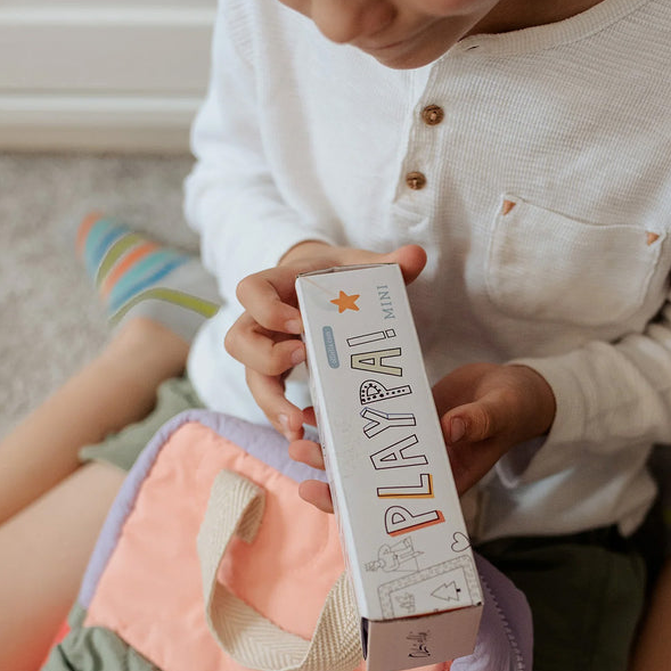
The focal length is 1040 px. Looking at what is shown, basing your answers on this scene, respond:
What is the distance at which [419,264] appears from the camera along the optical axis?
55 centimetres

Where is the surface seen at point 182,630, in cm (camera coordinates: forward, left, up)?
(64, 9, -18)

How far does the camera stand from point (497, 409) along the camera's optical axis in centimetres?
55

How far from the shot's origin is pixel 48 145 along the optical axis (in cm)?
117

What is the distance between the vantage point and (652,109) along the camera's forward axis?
1.81 feet

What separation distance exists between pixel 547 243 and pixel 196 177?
301 mm

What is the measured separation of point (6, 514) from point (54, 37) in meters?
0.47

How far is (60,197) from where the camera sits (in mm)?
1145

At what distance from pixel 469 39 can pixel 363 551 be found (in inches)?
10.7

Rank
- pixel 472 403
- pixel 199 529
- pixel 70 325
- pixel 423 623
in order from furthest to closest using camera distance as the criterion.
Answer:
1. pixel 70 325
2. pixel 199 529
3. pixel 472 403
4. pixel 423 623

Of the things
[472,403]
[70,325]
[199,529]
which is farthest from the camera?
[70,325]

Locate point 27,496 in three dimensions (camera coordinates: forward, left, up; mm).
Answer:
(841, 246, -129)

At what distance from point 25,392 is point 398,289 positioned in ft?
1.92

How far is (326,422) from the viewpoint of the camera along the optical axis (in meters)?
0.47

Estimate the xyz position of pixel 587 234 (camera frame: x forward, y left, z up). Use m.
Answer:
(0.60, -0.15, 0.06)

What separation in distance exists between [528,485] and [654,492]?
0.12m

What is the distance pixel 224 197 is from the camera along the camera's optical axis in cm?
75

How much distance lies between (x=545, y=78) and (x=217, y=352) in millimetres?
325

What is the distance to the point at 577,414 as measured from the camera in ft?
1.99

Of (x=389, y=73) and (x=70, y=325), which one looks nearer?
(x=389, y=73)

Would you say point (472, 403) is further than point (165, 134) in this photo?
No

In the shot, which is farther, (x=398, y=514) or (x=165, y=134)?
(x=165, y=134)

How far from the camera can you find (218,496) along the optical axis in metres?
0.64
